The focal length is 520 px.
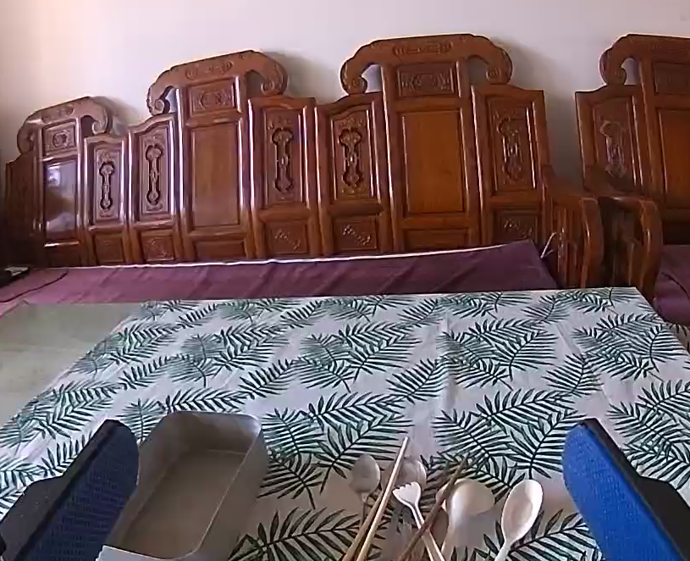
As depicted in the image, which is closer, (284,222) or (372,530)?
(372,530)

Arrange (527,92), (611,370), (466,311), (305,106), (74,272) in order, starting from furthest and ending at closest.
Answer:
1. (74,272)
2. (305,106)
3. (527,92)
4. (466,311)
5. (611,370)

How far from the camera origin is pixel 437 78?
145.5 cm

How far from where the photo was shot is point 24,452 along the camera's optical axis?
1.827 feet

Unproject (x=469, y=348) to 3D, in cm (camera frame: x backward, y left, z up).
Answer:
(-72.4, -17.7, -9.7)

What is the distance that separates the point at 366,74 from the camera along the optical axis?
4.967ft

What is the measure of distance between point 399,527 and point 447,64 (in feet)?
4.440

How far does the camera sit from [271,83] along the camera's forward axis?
1.568 meters

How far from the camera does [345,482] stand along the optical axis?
49.1cm

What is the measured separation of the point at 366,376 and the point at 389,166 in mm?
969

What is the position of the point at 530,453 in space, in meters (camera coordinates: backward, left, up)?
(-0.493, -0.190, -0.178)

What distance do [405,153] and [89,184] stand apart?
3.845 ft

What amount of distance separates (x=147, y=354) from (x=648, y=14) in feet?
5.419

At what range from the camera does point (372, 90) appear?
59.71 inches

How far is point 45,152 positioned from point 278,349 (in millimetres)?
1628

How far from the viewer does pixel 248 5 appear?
1535 millimetres

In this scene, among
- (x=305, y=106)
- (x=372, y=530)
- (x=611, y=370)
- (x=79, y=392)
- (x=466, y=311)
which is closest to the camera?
(x=372, y=530)

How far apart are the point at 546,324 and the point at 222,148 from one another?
4.044 ft

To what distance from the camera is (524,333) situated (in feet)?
2.433

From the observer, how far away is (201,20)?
5.181 ft

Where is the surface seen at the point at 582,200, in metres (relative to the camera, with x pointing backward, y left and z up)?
(-0.930, -0.459, 0.155)

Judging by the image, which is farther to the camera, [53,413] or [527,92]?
[527,92]

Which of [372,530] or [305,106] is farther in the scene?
[305,106]
